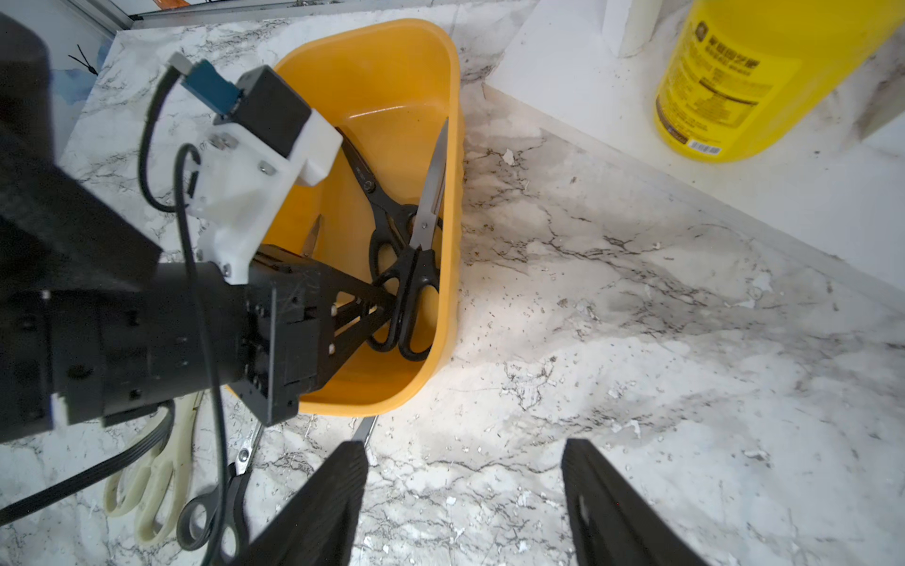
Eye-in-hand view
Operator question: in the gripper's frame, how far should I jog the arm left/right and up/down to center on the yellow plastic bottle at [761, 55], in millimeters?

Move the gripper 122mm right and 107mm up.

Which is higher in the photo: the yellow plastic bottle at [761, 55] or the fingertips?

The yellow plastic bottle at [761, 55] is higher in the photo.

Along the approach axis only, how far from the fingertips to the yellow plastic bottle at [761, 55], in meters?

Estimated 0.089m.

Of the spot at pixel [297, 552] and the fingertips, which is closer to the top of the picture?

The fingertips are closer to the top edge than the spot at pixel [297, 552].

